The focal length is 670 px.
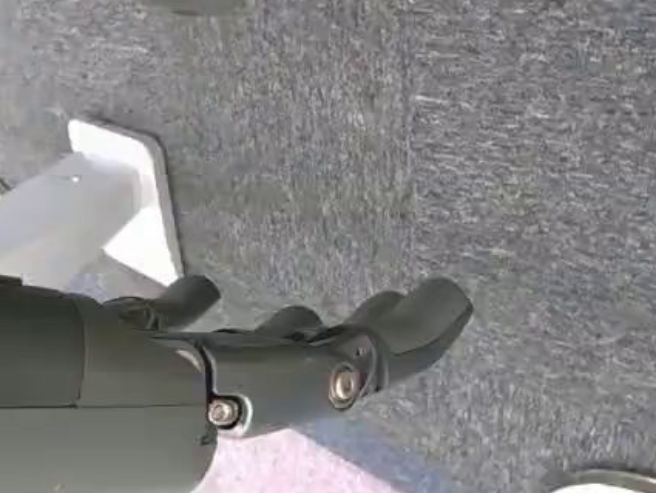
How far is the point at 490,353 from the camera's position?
0.758m

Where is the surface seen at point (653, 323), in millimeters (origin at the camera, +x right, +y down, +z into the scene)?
(294, 70, 629)

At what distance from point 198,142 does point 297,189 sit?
0.171m

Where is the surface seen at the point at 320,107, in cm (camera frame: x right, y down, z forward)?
(-1.0, -15.5, 74.4)

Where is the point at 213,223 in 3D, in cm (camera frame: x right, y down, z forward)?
(-16.7, -3.4, 95.9)

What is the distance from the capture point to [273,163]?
830 mm

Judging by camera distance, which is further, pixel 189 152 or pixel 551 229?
pixel 189 152

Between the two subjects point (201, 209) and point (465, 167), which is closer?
point (465, 167)

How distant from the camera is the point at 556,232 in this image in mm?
644

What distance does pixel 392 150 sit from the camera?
2.342ft

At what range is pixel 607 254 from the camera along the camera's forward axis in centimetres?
62.4

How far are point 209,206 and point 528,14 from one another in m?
0.528

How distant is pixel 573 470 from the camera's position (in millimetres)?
775

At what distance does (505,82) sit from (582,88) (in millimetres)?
67

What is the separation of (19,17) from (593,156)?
881mm

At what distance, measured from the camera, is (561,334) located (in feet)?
2.270

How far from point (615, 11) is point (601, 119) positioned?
0.291 feet

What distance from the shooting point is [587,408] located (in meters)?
0.716

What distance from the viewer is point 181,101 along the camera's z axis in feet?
2.866

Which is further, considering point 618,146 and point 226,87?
point 226,87

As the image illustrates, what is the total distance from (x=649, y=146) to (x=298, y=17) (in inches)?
14.36
